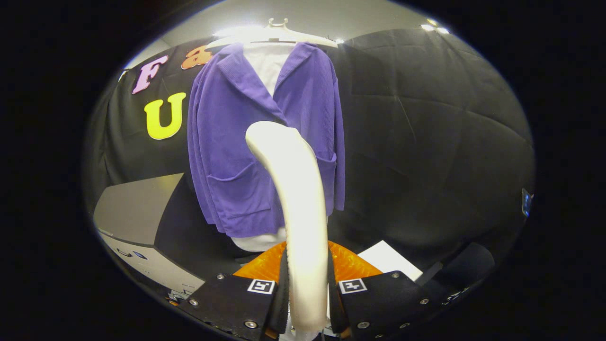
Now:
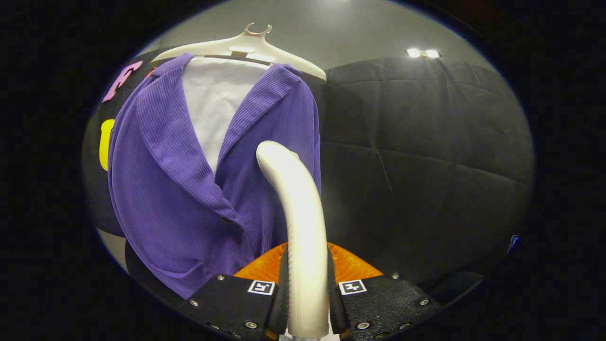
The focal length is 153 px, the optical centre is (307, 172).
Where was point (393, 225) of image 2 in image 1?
[414, 160]
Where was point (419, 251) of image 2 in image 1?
[438, 189]
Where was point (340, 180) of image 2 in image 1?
[371, 123]
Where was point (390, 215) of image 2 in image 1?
[411, 150]
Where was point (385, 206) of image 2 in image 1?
[406, 142]
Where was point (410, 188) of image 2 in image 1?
[424, 126]
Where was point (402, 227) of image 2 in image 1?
[421, 162]
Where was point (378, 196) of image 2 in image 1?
[400, 134]
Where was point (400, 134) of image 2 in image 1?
[411, 85]
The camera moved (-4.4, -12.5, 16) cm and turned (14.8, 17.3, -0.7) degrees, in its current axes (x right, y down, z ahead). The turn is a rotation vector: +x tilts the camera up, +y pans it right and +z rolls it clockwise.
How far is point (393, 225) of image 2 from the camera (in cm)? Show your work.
In image 1: (414, 160)
Lens distortion: too large to triangulate
Depth: about 45.8 cm
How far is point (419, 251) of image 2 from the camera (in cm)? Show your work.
In image 1: (438, 189)
Lens distortion: too large to triangulate
Depth: about 36.3 cm
